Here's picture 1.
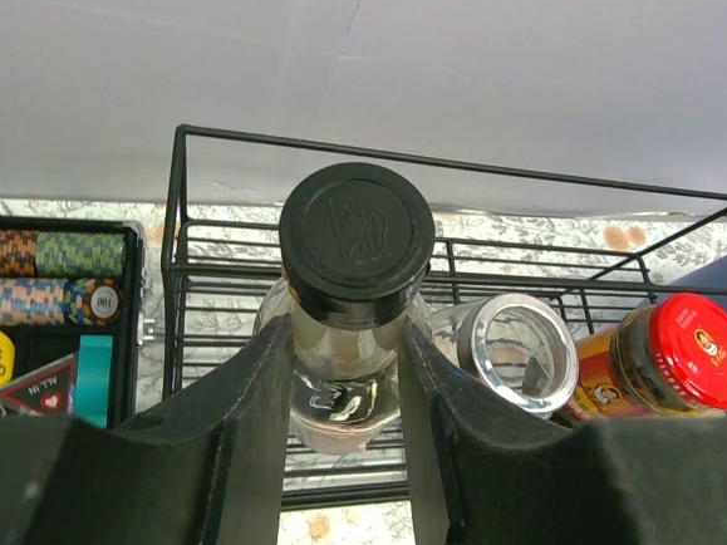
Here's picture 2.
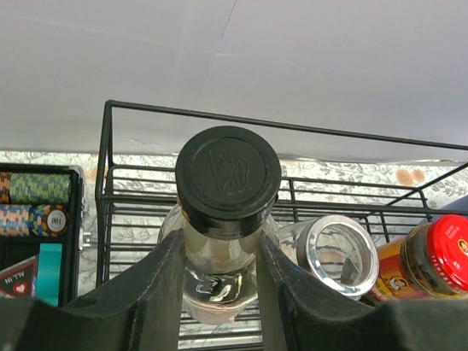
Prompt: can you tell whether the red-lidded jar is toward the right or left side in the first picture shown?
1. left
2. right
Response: 2

